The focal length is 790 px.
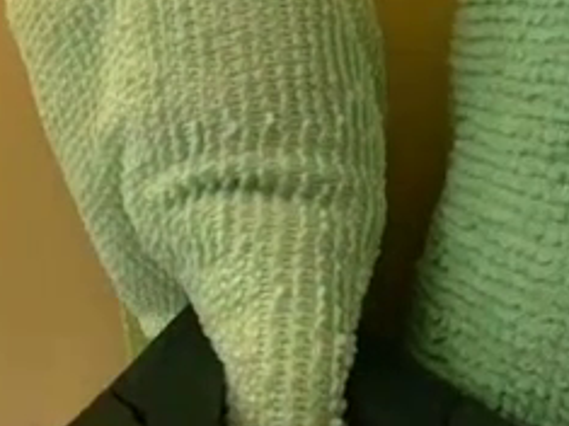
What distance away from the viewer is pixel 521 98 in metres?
0.086

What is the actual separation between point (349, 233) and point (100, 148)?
0.032 m

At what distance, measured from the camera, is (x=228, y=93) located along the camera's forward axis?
3.47 inches

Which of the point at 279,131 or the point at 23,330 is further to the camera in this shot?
the point at 23,330

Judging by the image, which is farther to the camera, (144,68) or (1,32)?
(1,32)

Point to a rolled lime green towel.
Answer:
[194, 44]

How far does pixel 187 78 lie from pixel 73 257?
0.151 feet

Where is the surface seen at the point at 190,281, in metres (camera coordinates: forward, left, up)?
(0.087, 0.011, -0.008)

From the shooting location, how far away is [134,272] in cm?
9.9

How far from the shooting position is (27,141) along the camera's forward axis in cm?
11.9

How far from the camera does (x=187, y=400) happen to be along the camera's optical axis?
2.85 inches

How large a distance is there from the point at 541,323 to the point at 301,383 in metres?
0.026

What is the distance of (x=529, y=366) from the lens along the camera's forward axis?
0.275 ft

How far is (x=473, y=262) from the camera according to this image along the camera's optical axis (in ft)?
0.294

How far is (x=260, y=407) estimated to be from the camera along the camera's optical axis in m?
0.078

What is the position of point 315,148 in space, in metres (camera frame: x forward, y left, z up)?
(0.089, -0.003, 0.007)

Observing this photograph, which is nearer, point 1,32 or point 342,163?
point 342,163
